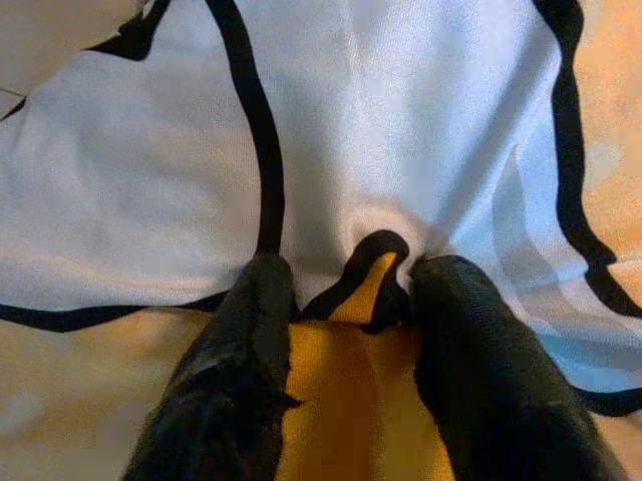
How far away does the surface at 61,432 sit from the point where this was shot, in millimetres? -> Estimated at 101 millimetres.
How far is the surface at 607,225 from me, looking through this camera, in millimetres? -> Close to 94 millimetres.
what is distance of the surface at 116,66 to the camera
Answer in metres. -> Maybe 0.101 metres.
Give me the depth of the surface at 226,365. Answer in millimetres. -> Its depth is about 62 millimetres.
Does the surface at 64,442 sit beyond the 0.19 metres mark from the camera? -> No.
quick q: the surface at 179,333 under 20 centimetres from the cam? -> Yes.
